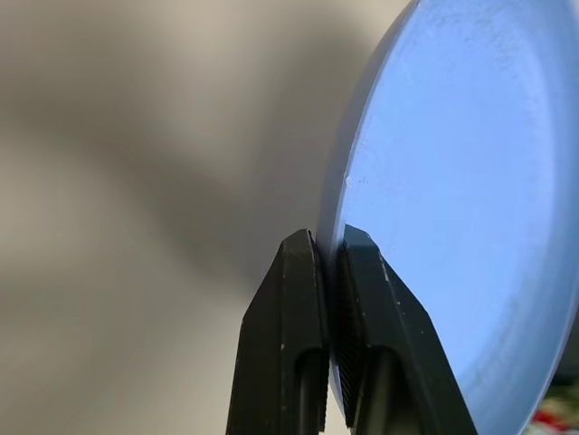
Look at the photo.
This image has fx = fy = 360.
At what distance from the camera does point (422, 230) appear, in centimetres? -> 13.3 centimeters
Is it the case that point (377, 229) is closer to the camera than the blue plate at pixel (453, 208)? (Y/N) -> Y
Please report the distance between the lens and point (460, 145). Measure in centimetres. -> 14.1 centimeters
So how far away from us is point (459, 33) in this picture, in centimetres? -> 12.6 centimeters
